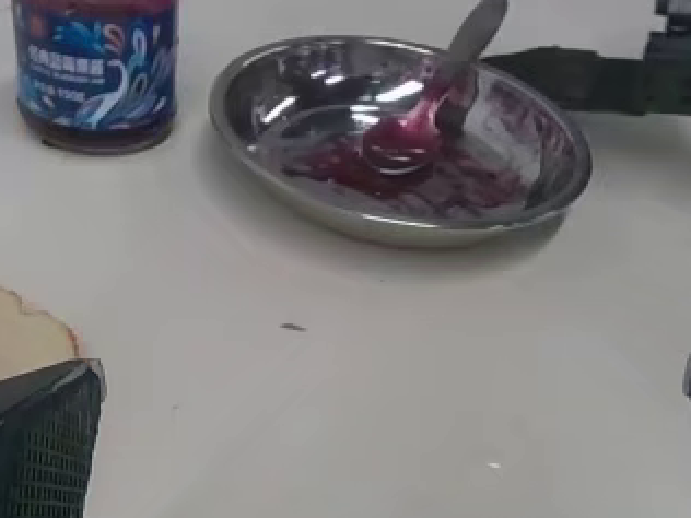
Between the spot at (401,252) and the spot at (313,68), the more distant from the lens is the spot at (313,68).
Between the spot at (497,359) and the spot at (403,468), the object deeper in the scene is the spot at (497,359).
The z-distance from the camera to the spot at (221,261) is 0.278m.
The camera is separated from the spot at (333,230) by 0.298m.
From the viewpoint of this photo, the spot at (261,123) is 0.334m away.
